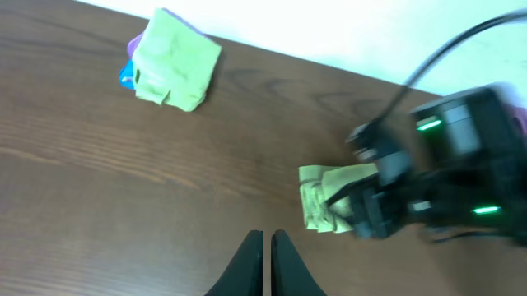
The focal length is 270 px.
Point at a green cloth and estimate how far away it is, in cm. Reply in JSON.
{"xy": [176, 53], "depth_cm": 46.1}
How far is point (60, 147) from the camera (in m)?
0.436
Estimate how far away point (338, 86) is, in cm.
63.0
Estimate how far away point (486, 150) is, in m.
0.213
